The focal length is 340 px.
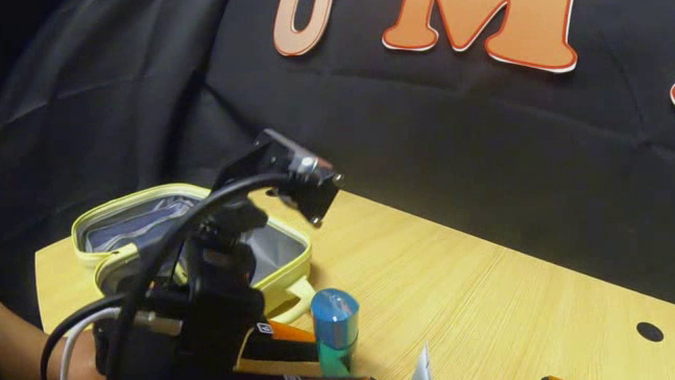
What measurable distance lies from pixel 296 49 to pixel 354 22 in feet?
0.596

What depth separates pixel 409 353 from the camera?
1.079 feet

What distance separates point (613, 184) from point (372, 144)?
47.2 cm

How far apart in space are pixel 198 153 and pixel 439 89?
85.4cm

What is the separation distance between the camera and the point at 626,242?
1.283 feet

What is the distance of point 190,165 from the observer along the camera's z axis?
1116 millimetres

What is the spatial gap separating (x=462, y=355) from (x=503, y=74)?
0.474 metres

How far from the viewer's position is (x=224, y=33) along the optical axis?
960mm

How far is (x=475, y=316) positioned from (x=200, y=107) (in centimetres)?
107.8

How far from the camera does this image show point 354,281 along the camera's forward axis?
0.477 metres

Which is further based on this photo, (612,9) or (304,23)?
(304,23)

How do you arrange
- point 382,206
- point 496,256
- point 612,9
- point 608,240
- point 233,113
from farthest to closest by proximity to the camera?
point 233,113, point 382,206, point 496,256, point 608,240, point 612,9

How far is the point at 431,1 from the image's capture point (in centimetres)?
50.3

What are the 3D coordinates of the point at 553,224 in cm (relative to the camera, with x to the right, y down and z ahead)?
(36.6, 6.1, 48.3)

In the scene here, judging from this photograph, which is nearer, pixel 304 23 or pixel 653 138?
pixel 653 138

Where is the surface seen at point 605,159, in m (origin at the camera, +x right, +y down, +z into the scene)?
(0.393, -0.072, 0.386)

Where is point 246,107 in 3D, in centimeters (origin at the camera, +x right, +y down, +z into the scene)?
(-29.2, -28.4, 97.1)

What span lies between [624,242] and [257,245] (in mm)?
621

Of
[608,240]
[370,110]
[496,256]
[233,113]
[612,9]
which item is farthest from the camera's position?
[233,113]

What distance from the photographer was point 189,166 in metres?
1.115

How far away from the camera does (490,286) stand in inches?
17.70

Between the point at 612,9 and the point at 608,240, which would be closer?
the point at 612,9

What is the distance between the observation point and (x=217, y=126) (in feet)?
3.416
